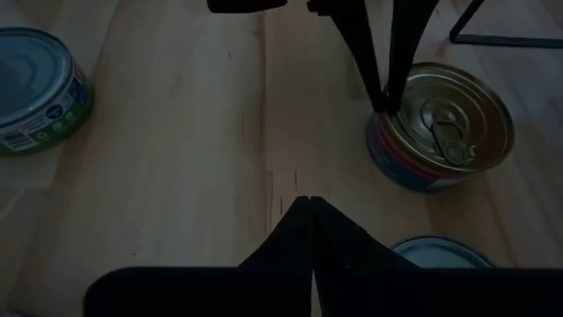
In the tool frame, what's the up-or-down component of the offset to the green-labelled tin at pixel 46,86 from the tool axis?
36 millimetres up.
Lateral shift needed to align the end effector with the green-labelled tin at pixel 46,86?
159 millimetres left.
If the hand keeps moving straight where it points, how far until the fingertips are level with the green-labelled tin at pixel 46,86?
85 millimetres.
